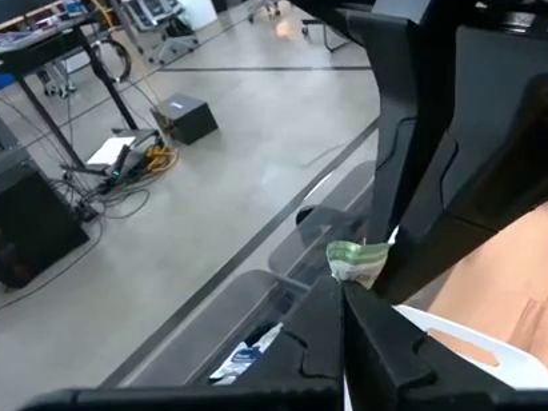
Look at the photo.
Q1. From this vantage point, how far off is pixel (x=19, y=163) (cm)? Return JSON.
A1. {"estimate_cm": 290.4}

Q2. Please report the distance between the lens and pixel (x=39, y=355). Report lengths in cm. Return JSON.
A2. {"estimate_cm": 220.8}

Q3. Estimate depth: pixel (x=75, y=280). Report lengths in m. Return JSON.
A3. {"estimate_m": 2.662}

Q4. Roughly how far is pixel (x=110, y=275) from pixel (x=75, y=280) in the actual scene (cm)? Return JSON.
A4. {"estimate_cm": 24.8}

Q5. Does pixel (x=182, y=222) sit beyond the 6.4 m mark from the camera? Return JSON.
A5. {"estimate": false}

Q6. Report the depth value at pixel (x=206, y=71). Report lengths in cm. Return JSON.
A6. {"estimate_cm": 485.8}

